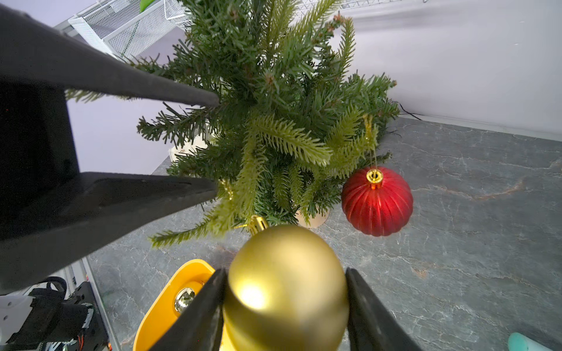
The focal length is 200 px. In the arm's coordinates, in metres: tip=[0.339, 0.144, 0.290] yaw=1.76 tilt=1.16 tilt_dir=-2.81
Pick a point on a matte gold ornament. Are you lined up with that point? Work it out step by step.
Matte gold ornament: at (285, 291)
Spot straight below the gripper: (283, 282)
Gap right in the image: about 0.008 m
Gap up in the image: about -0.008 m
Image right, in the arm's axes = (cos(yaw), sin(yaw)) = (cos(1.76), sin(1.76)) = (-0.188, 0.982)
Image up, in the arm's axes = (-sin(yaw), cos(yaw)) = (-0.982, -0.188)
Move = gap right * image right + gap up * image up = 0.008 * (-0.188, 0.982) + (-0.008) * (-0.982, -0.188) = (0.006, 0.009) m
Goal = tip + move = (0.339, 0.144) + (0.006, 0.009) = (0.345, 0.153) m
Distance to move = sqrt(0.006^2 + 0.009^2) = 0.011 m
Lined up (within 0.02 m)? 0.011 < 0.02, so yes
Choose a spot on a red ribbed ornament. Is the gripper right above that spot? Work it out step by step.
Red ribbed ornament: at (377, 202)
Spot straight below the gripper: (283, 282)
Gap right in the image: about 0.059 m
Gap up in the image: about 0.056 m
Image right, in the arm's axes = (cos(yaw), sin(yaw)) = (cos(1.76), sin(1.76)) = (-0.188, 0.982)
Image up, in the arm's axes = (-sin(yaw), cos(yaw)) = (-0.982, -0.188)
Move = gap right * image right + gap up * image up = 0.059 * (-0.188, 0.982) + 0.056 * (-0.982, -0.188) = (-0.066, 0.047) m
Goal = tip + move = (0.339, 0.144) + (-0.066, 0.047) = (0.273, 0.191) m
Distance to move = sqrt((-0.066)^2 + 0.047^2) = 0.081 m
Lined up (within 0.02 m)? 0.081 >= 0.02, so no
